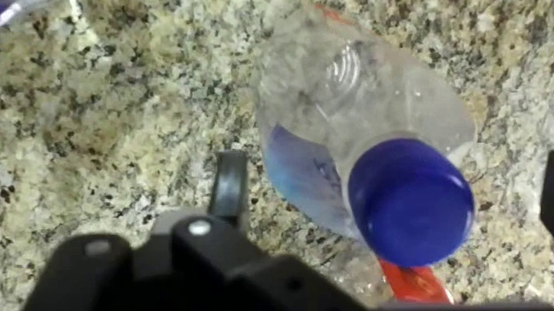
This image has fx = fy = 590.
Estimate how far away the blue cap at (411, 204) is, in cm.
15.1
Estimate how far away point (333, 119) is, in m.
0.188
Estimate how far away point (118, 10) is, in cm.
29.7
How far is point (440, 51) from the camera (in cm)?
32.2
